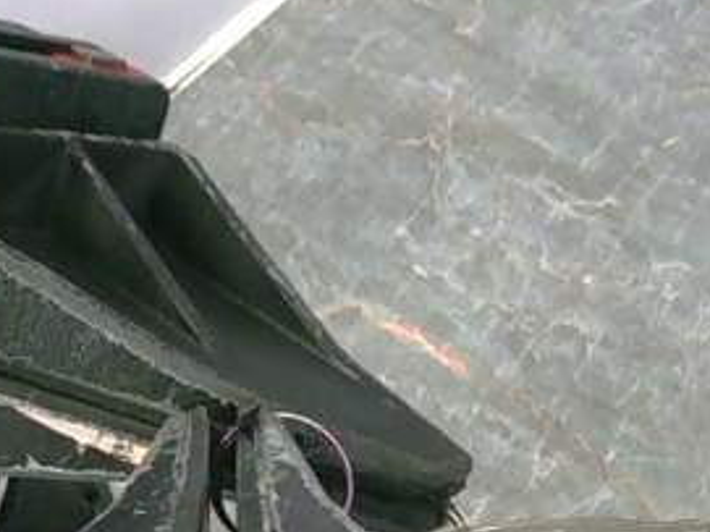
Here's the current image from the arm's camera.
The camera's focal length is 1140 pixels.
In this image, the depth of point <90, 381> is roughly 0.147 m.
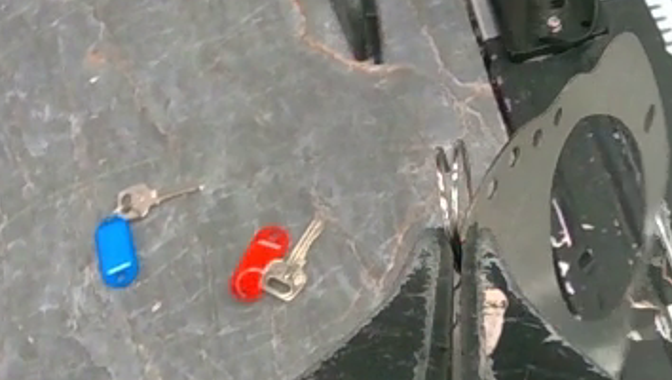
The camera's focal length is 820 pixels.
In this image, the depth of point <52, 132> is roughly 0.589 m.
